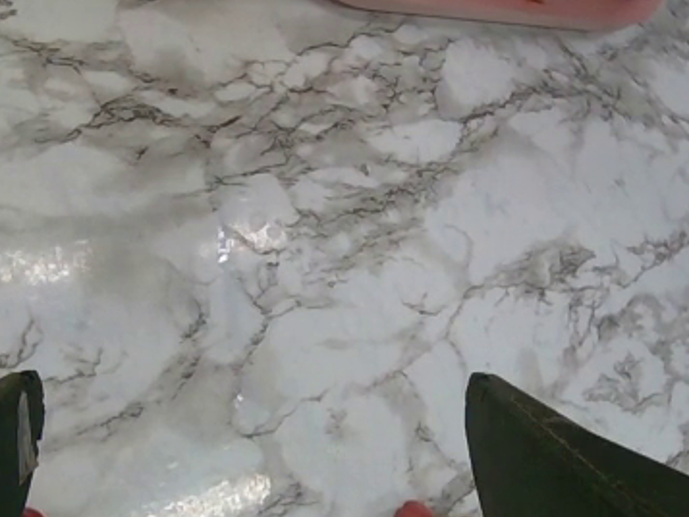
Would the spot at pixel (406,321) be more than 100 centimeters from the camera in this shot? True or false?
false
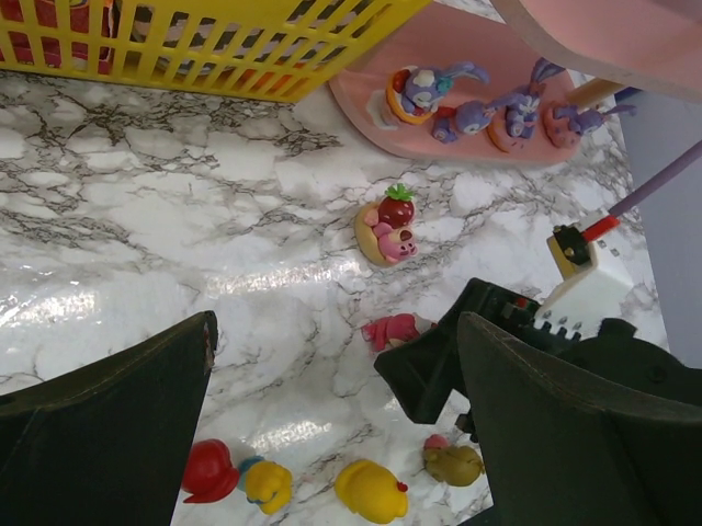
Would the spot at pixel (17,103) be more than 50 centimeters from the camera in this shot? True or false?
false
